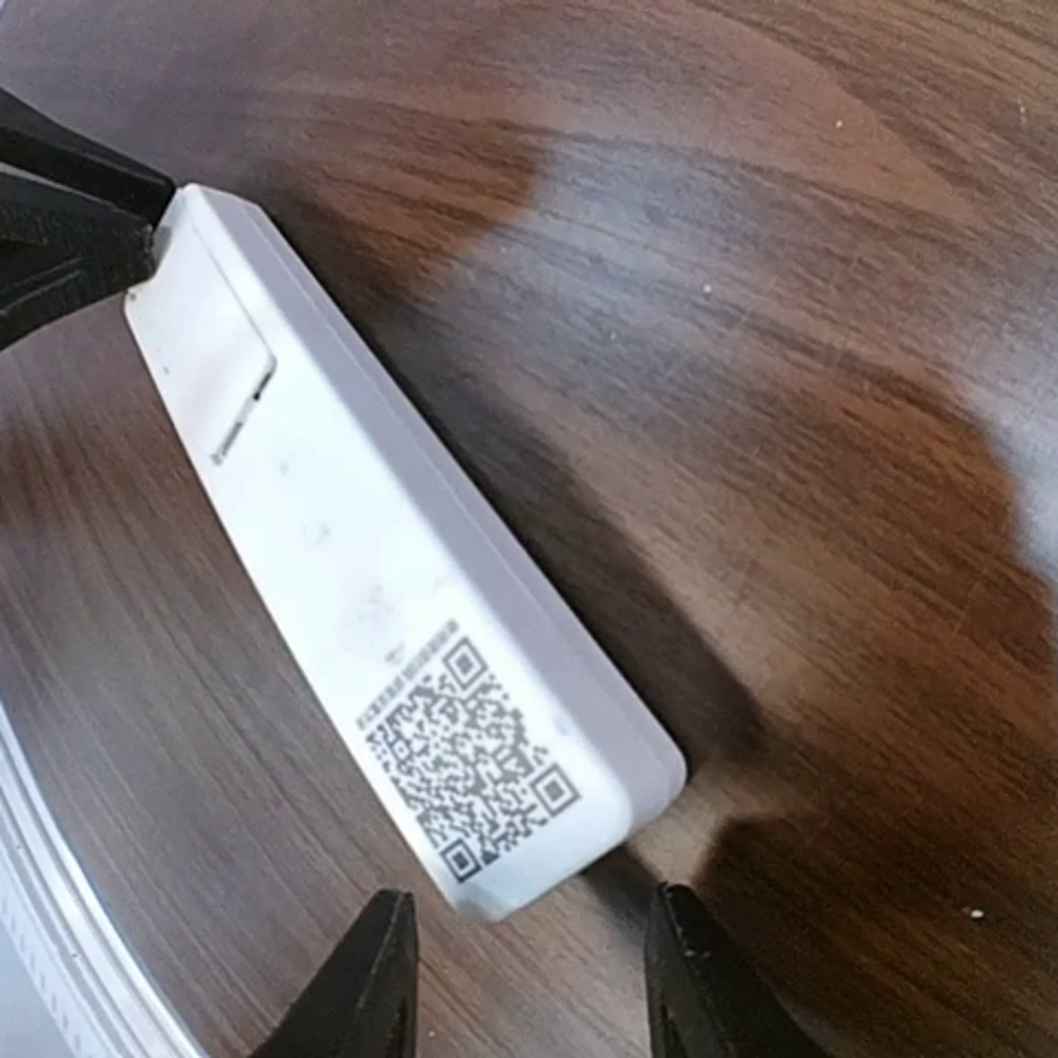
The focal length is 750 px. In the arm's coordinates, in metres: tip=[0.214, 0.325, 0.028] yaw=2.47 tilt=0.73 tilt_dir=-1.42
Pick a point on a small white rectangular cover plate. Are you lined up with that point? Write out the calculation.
Small white rectangular cover plate: pixel (512, 754)
Where the gripper would land, going straight down: (597, 878)
Offset right in the image ≈ 0.000 m
Offset up in the image ≈ 0.026 m
Image right, in the arm's axes = (cos(yaw), sin(yaw)) = (cos(2.47), sin(2.47)) = (-0.783, 0.622)
Image up, in the arm's axes = (-sin(yaw), cos(yaw)) = (-0.622, -0.783)
Move = offset right × image right + offset up × image up = 0.000 × (-0.783, 0.622) + 0.026 × (-0.622, -0.783) = (-0.016, -0.020) m
New position = tip + move = (0.214, 0.325) + (-0.016, -0.020) = (0.198, 0.305) m
Length of the move = √((-0.016)² + (-0.020)²) = 0.026 m
Lined up (within 0.02 m)? 0.026 ≥ 0.02, so no
